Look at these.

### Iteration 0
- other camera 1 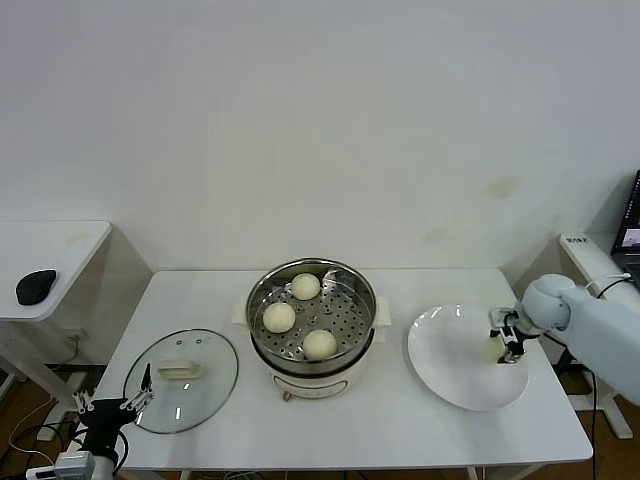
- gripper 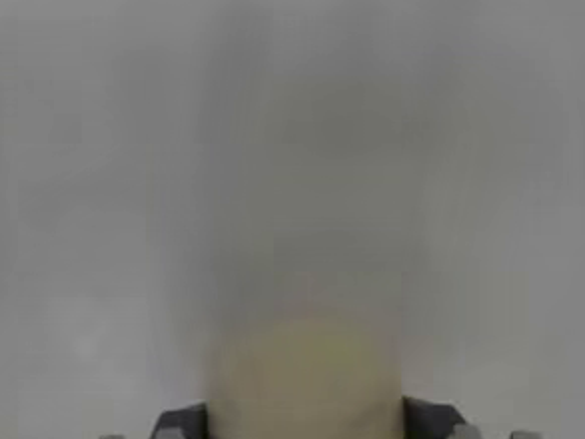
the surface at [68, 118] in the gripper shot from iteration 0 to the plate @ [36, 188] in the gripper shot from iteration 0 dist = 1 inch

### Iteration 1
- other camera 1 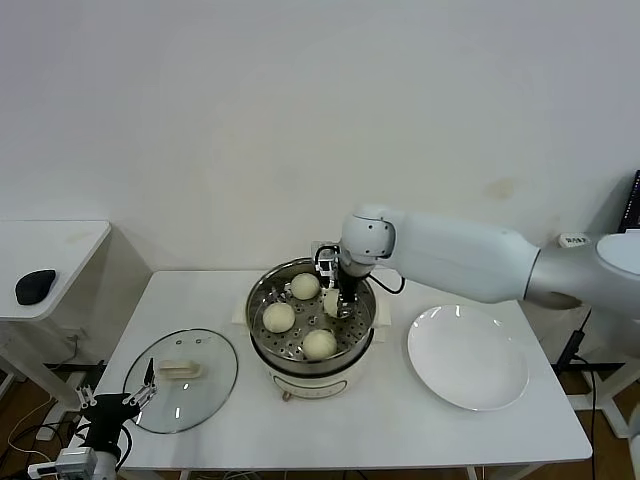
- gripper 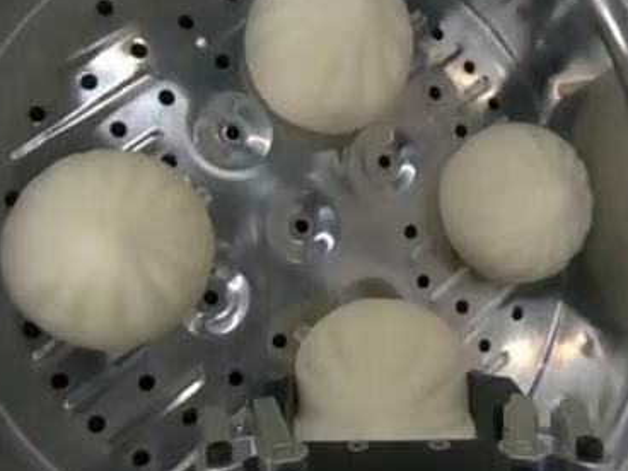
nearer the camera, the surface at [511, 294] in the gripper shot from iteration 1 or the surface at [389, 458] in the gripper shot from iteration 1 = The surface at [389, 458] in the gripper shot from iteration 1
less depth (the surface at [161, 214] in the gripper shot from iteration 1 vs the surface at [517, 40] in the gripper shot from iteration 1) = The surface at [161, 214] in the gripper shot from iteration 1
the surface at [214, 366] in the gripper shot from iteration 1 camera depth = 10 inches
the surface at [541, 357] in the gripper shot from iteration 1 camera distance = 10 inches
